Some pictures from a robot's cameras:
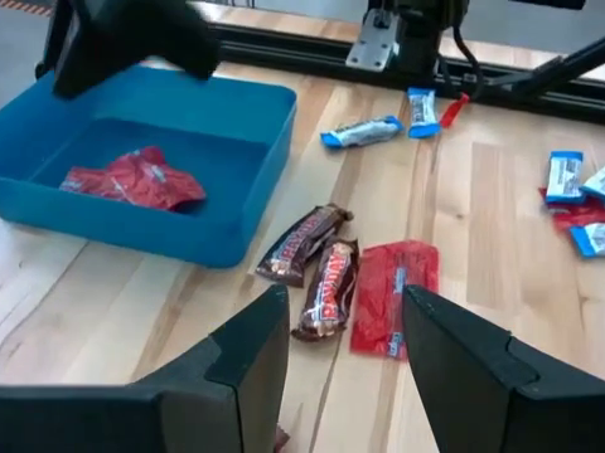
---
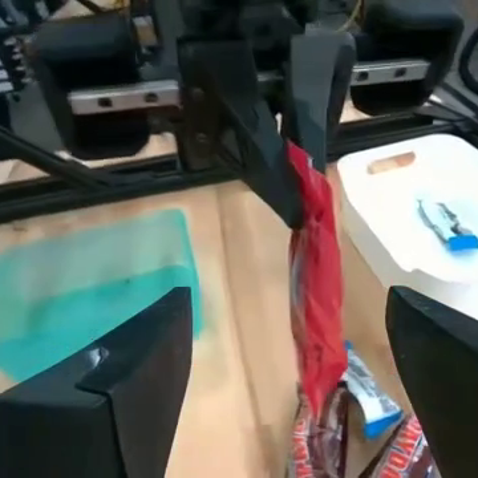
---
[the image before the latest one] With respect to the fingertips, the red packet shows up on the right side of the frame.
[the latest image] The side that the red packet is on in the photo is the right.
